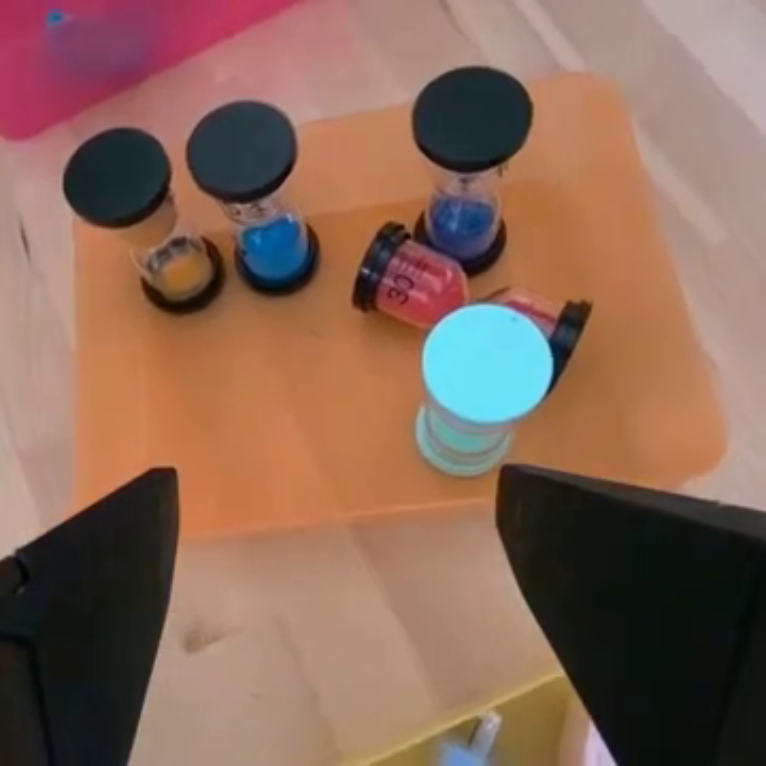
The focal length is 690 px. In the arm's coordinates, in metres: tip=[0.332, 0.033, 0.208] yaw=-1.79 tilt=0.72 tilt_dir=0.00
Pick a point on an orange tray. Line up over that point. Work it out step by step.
Orange tray: pixel (254, 392)
Going straight down, the gripper lands at: (395, 579)
Gap right in the picture ≈ -0.067 m
Gap up in the picture ≈ 0.093 m
Picture right, in the arm's axes = (cos(yaw), sin(yaw)) = (cos(-1.79), sin(-1.79)) = (-0.217, -0.976)
Picture up, in the arm's axes = (-sin(yaw), cos(yaw)) = (0.976, -0.217)
Move = gap right × picture right + gap up × picture up = -0.067 × (-0.217, -0.976) + 0.093 × (0.976, -0.217) = (0.105, 0.045) m
New position = tip + move = (0.332, 0.033) + (0.105, 0.045) = (0.437, 0.078) m
Distance to move = √(0.105² + 0.045²) = 0.114 m
Already lined up (within 0.02 m)? 0.114 ≥ 0.02, so no
